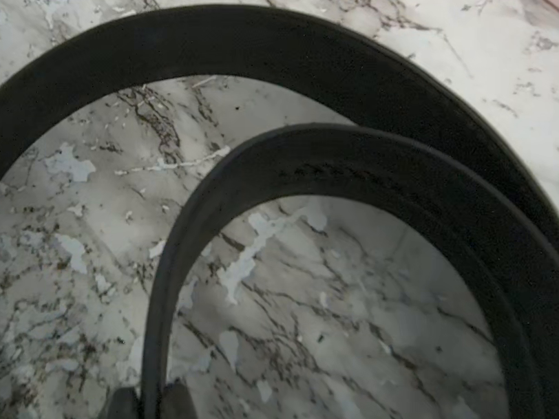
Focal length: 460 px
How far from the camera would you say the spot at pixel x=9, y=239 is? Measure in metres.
About 0.128 metres.
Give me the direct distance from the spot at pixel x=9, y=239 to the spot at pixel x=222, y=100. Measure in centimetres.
About 8.6 centimetres.
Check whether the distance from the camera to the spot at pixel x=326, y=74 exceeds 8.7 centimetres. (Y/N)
Y.
